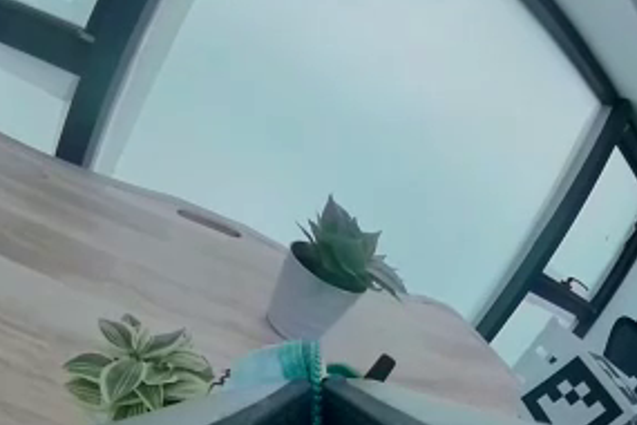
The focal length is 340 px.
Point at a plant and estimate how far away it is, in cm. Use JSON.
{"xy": [338, 253], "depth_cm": 38.2}
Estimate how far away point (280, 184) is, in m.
0.98
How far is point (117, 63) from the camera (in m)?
0.68
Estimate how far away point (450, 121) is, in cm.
103.0
